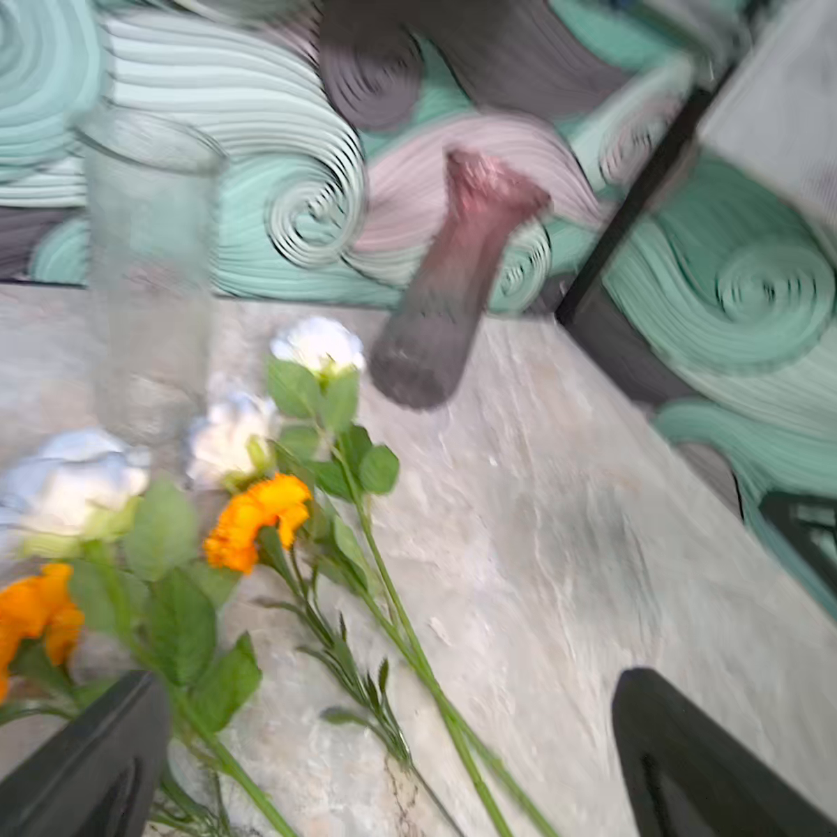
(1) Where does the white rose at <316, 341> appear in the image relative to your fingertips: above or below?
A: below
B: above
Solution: B
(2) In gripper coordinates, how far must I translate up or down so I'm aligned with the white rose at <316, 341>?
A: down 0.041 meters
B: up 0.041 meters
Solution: A
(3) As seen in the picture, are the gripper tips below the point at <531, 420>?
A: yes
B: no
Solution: A
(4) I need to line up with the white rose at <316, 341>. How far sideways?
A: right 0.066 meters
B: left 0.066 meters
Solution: B
